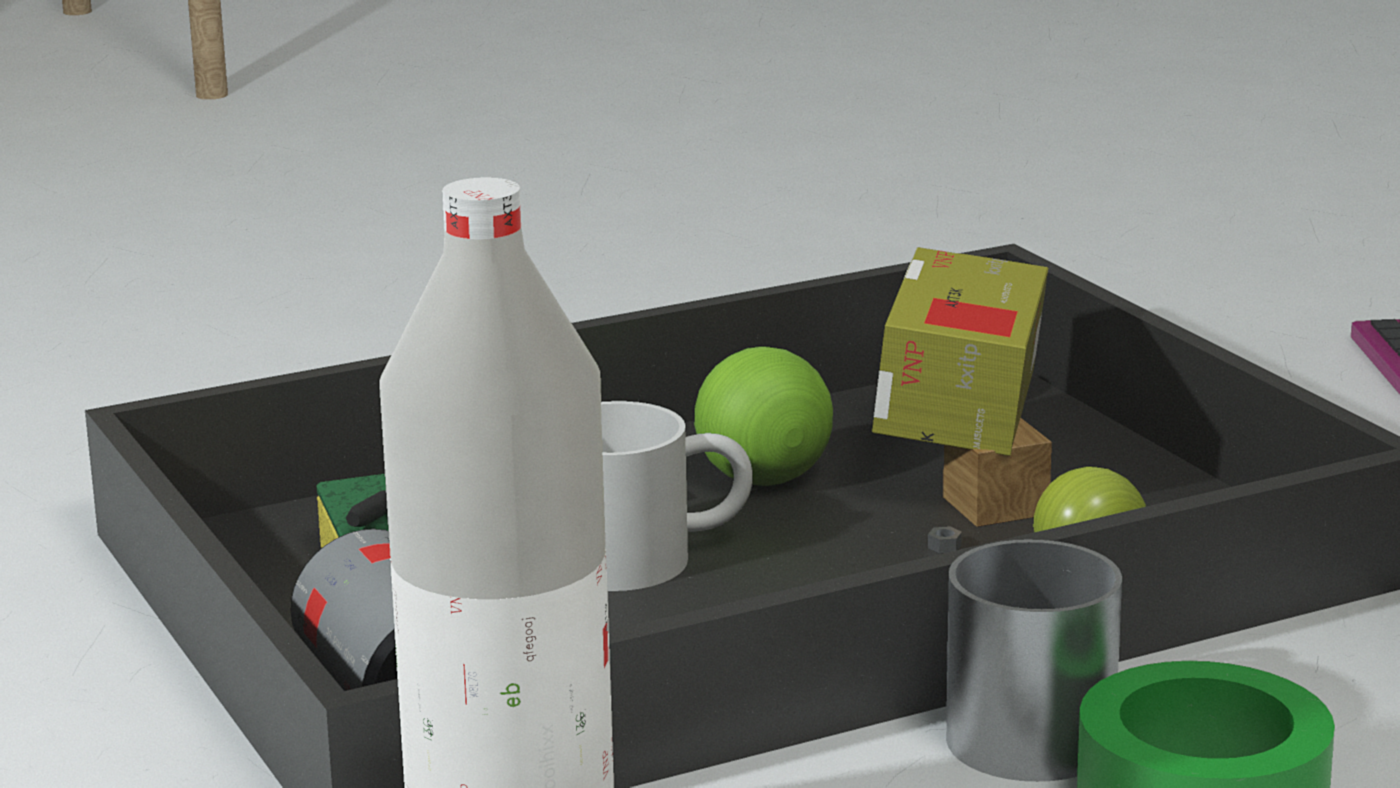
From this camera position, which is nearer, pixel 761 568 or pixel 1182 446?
pixel 761 568

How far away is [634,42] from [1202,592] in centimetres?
131.1

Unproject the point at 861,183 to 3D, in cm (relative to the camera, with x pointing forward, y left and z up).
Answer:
(214.9, -12.5, 16.3)

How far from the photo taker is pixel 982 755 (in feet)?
4.169

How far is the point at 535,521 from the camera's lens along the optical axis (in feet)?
3.566

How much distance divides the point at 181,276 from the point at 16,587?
0.520m

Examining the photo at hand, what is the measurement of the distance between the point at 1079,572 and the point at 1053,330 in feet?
1.423

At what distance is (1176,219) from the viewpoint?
205.0cm

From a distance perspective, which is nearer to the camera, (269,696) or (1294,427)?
(269,696)

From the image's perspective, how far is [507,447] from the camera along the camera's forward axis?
1.072 metres

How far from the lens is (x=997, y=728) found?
4.137ft

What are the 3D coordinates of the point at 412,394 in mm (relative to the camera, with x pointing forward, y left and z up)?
(1078, 112, 0)

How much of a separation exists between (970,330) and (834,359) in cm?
22.5

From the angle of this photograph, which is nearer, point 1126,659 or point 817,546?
point 1126,659

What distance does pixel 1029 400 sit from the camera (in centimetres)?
170.3

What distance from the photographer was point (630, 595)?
1.451m

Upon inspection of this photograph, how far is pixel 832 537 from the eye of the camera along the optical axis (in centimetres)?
151.6
